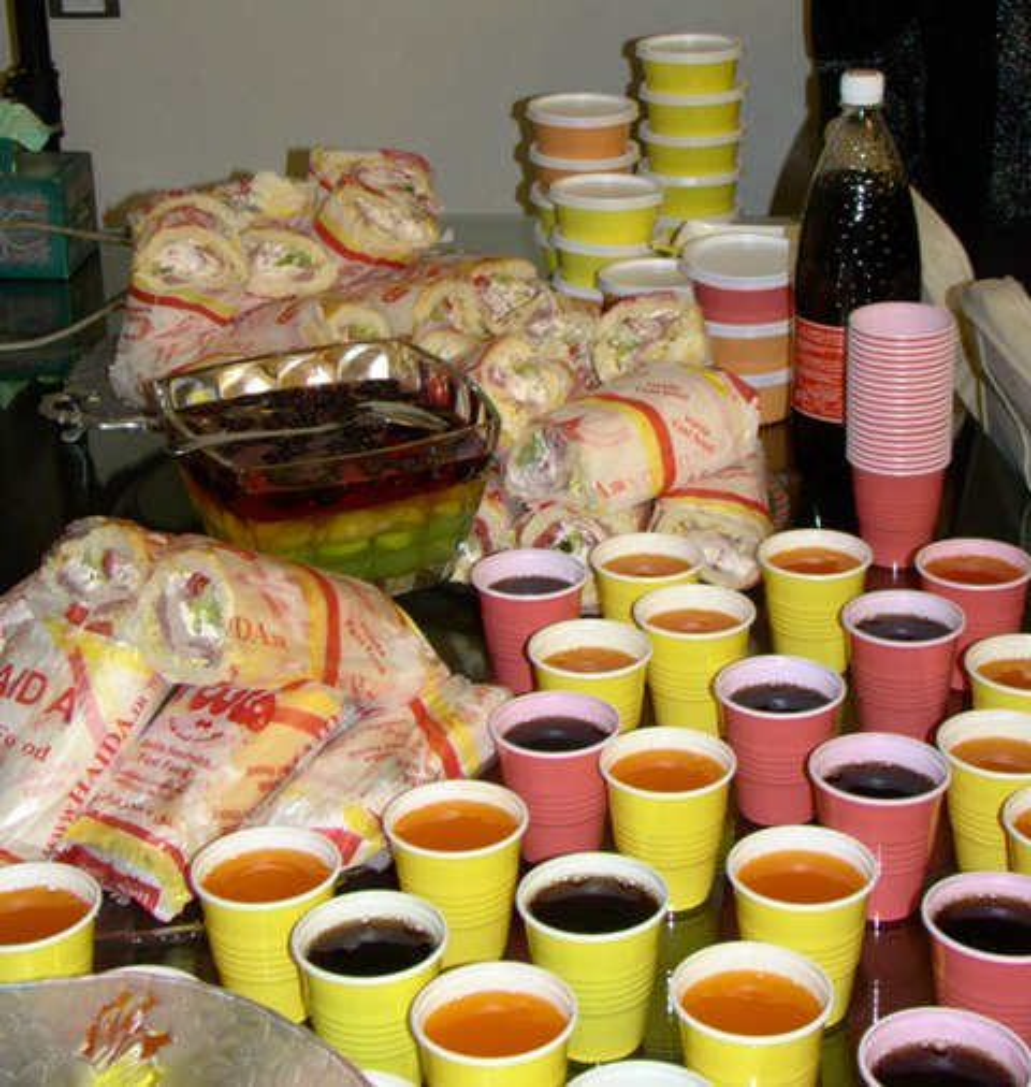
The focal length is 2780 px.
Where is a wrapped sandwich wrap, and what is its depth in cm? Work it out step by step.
Pixel: (276, 626)
Endpoints: (140, 596), (443, 664)
Size in the image = √((443 − 140)² + (664 − 596)²) = 311 px
Real size ≈ 15.7 cm
Depth = focal length × real size / size in the image = 2780 × 15.7 / 311 = 140.3 cm
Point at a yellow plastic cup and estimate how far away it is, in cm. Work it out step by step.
Pixel: (598, 954)
Endpoints: (581, 853), (617, 1057)
Size in the image = √((617 − 581)² + (1057 − 853)²) = 207 px
Real size ≈ 9.3 cm
Depth = focal length × real size / size in the image = 2780 × 9.3 / 207 = 124.9 cm
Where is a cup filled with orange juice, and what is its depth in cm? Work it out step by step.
Pixel: (806, 896)
Endpoints: (763, 830), (851, 993)
Size in the image = √((851 − 763)² + (993 − 830)²) = 185 px
Real size ≈ 8.6 cm
Depth = focal length × real size / size in the image = 2780 × 8.6 / 185 = 129.2 cm
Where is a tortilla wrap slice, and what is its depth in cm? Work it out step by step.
Pixel: (634, 439)
Endpoints: (505, 480), (757, 402)
Size in the image = √((757 − 505)² + (480 − 402)²) = 264 px
Real size ≈ 15.6 cm
Depth = focal length × real size / size in the image = 2780 × 15.6 / 264 = 164.3 cm
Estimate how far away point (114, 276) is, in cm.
219.6
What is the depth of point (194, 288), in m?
1.811
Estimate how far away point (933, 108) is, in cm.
245.6
